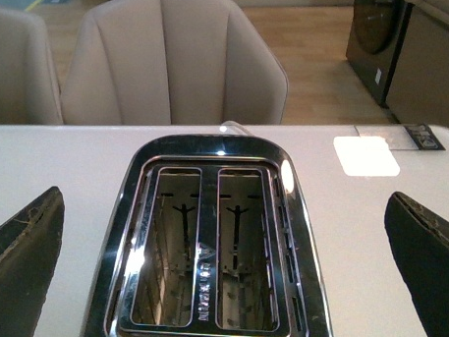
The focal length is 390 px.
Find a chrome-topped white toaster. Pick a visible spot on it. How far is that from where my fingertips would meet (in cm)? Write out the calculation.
Where the fingertips would meet: at (222, 203), depth ≈ 10.0 cm
Chrome-topped white toaster: at (205, 154), depth ≈ 35.0 cm
Ahead = object depth - fingertip depth = 35.0 - 10.0 = 25.0 cm
Right of the fingertips ≈ 0.5 cm
Down from the fingertips ≈ 1.2 cm
Distance = sqrt(ahead^2 + right^2 + down^2) = sqrt(25.0^2 + 0.5^2 + 1.2^2) = 25.0 cm
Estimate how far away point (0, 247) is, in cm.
7.6
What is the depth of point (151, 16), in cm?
87.3
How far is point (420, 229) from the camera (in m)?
0.085
